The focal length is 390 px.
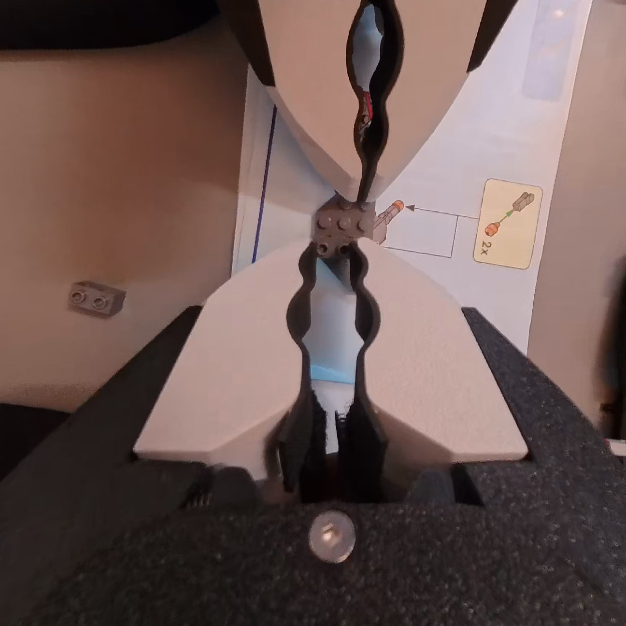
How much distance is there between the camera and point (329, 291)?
0.162 m

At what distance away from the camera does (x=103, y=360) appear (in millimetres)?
169

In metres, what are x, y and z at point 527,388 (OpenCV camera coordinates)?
(0.042, 0.014, 0.075)

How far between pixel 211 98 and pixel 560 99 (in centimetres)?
14.4

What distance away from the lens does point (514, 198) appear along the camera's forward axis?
0.508 ft

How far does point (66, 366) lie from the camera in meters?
0.169

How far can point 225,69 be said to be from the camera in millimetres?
146

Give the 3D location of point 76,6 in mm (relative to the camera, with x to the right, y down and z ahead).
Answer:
(-81, -107, 129)

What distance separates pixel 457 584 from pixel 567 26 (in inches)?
7.72

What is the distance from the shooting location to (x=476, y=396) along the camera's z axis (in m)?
0.074

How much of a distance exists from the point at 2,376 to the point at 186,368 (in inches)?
5.22

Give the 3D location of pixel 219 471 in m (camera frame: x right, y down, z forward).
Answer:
(-0.015, 0.025, 0.067)

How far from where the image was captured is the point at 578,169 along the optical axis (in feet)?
0.499

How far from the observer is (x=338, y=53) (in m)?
0.097

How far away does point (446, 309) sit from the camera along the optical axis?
0.308 feet

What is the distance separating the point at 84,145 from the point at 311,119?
9.8 cm

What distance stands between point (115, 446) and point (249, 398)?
23 mm

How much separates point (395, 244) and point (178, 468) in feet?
0.395
